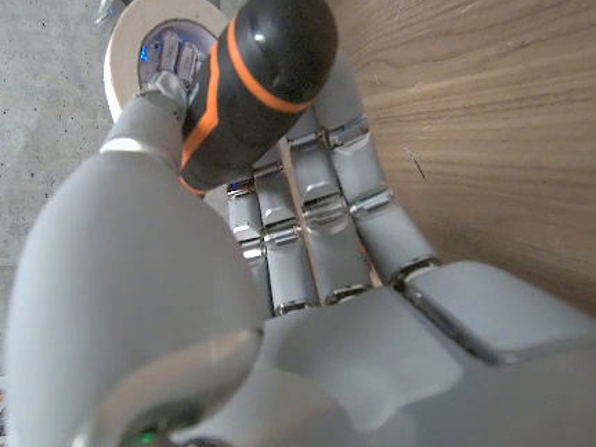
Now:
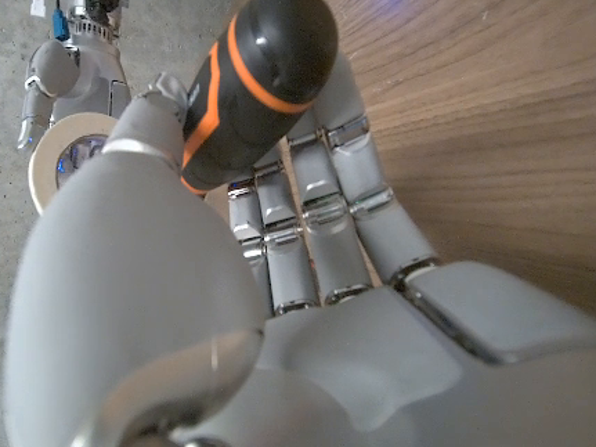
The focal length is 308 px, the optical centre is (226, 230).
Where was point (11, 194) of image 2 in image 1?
[72, 130]
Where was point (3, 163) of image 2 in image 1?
[67, 99]
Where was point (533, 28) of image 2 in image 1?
out of view
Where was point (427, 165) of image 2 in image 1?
[539, 152]
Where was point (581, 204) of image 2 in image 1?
out of view
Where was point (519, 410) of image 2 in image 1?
on the gripper
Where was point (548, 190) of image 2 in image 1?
out of view
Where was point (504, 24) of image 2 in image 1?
out of view
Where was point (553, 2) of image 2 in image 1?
out of view
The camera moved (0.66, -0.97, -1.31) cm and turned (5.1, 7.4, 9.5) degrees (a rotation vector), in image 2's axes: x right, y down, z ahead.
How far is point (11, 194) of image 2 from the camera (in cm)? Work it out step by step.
Match in image 1: (72, 130)
Lens distortion: small, but non-square pixels can throw off triangulation
Estimated depth ~ 74.7 cm
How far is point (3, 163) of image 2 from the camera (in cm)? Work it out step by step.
Match in image 1: (67, 99)
Lens distortion: small, but non-square pixels can throw off triangulation
Estimated depth ~ 73.5 cm
